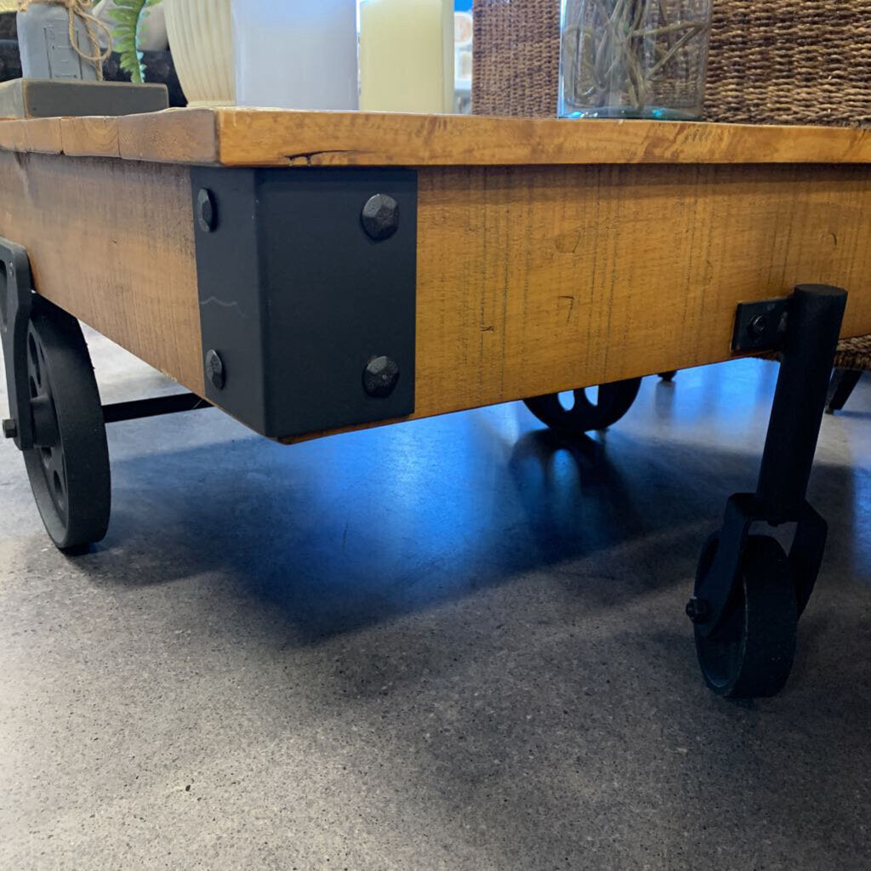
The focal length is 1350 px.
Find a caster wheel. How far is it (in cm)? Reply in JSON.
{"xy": [66, 434], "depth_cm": 133.8}
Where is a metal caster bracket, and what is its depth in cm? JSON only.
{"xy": [770, 498], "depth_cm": 110.8}
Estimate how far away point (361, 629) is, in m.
1.274
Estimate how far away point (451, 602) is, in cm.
132.8
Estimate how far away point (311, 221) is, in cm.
82.5
